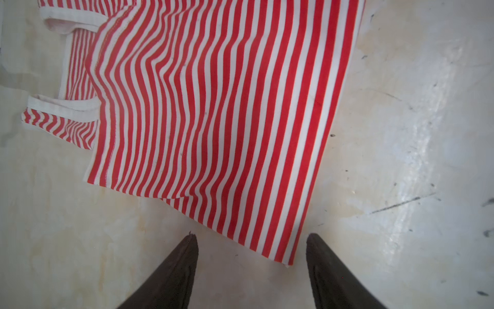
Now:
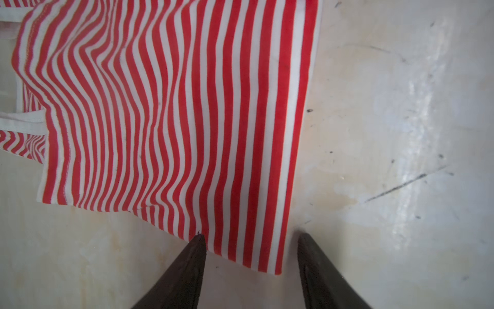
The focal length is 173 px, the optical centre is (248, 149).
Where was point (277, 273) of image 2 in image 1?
[290, 263]
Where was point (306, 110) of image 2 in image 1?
[330, 136]
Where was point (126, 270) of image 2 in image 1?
[149, 250]
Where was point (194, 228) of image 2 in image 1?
[223, 220]
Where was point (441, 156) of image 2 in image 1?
[432, 185]
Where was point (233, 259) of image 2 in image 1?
[254, 249]
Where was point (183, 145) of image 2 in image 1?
[221, 149]
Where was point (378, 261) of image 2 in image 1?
[376, 262]
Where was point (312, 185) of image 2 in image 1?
[328, 195]
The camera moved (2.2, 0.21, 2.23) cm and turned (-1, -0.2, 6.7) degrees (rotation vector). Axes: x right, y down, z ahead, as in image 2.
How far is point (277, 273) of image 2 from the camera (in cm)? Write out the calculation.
Match in image 1: (290, 263)
Lens distortion: small, but non-square pixels can throw off triangulation
Estimated depth ≈ 10.5 cm
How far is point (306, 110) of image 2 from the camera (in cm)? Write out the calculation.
Match in image 1: (330, 136)
Lens distortion: small
Corrected for the turn = (330, 136) rotated by (1, 0.2, -6.7) degrees = (329, 123)
Shift in x = 329 − 306 = 23 px
Pixels from centre = 329 − 248 = 81 px
Depth = (focal length × move right − pixels from centre × move ahead) / shift = (173 × 2.2 − 81 × 2.23) / 23 = (380.6 − 180.63) / 23 = 199.97 / 23 = 8.7 cm
